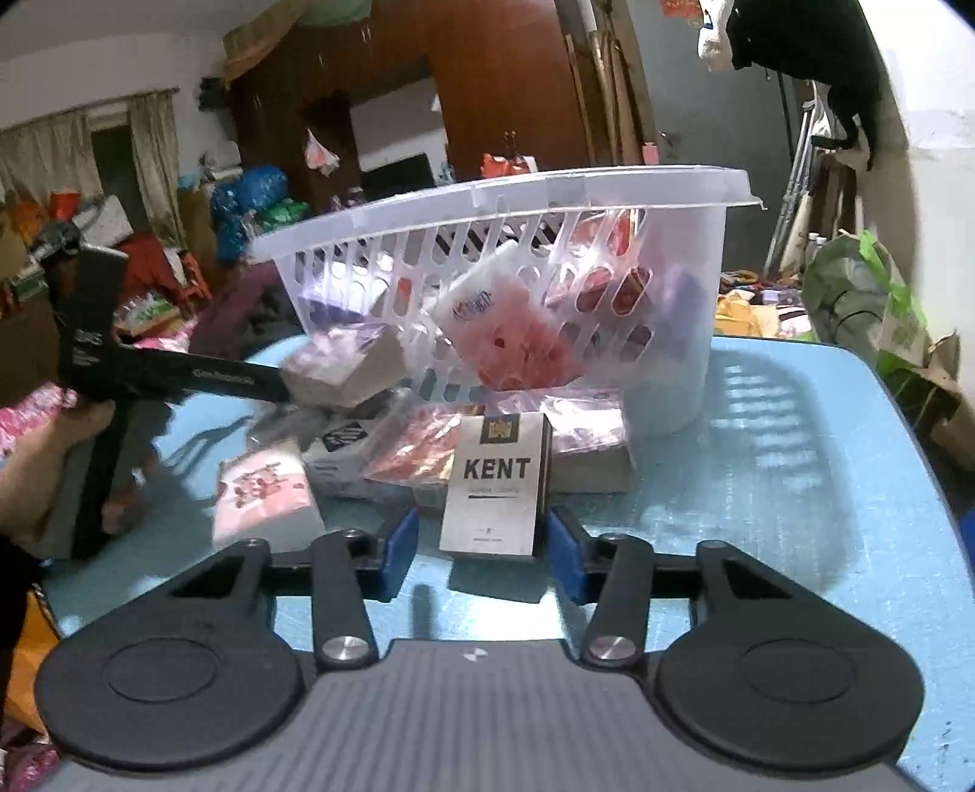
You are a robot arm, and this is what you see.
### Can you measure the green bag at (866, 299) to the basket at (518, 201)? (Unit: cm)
82.3 cm

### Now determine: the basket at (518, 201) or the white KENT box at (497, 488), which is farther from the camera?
the basket

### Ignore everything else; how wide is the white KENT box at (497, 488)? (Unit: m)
0.033 m

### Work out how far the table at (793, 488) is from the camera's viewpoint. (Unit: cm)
16.5 cm

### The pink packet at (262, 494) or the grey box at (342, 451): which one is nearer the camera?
the pink packet

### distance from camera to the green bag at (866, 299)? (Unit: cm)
59.8 cm

